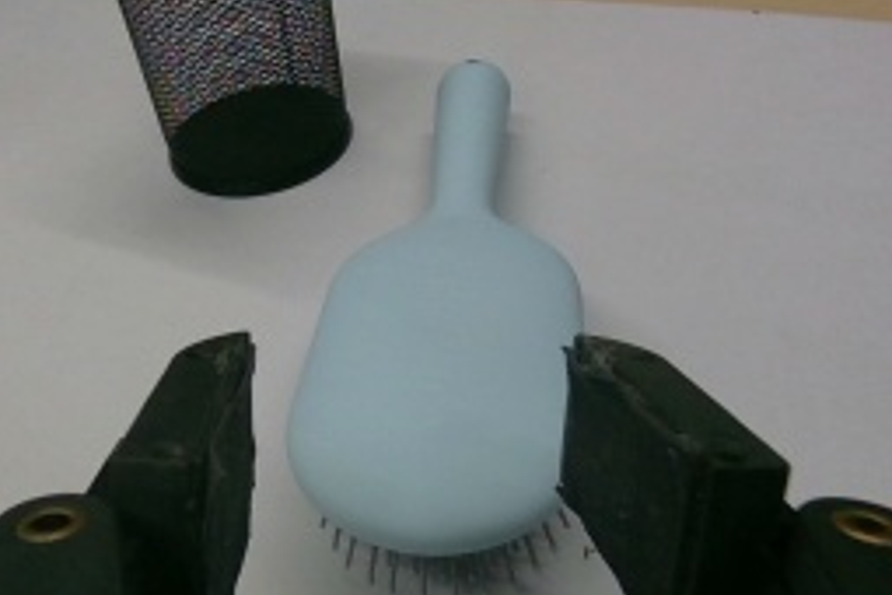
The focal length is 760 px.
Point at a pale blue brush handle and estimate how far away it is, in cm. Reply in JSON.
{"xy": [473, 85], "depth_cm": 29.3}
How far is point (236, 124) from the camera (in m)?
0.295
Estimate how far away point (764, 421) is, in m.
0.209
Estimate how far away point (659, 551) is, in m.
0.074
